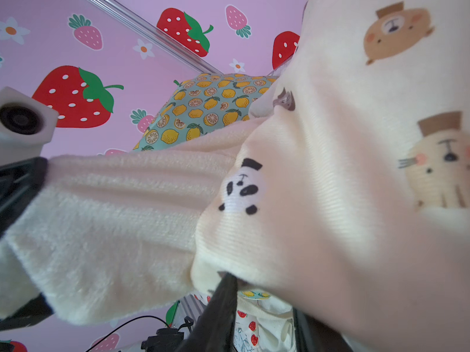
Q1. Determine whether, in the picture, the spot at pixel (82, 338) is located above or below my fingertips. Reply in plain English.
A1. In the picture, the spot at pixel (82, 338) is below the fingertips.

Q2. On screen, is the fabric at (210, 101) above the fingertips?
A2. Yes.

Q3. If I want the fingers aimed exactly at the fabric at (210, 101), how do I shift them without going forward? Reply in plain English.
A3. 3.2 in to the left and 1.8 in up should do it.

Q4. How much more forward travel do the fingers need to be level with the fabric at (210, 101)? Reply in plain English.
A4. Looks like 9.5 in.

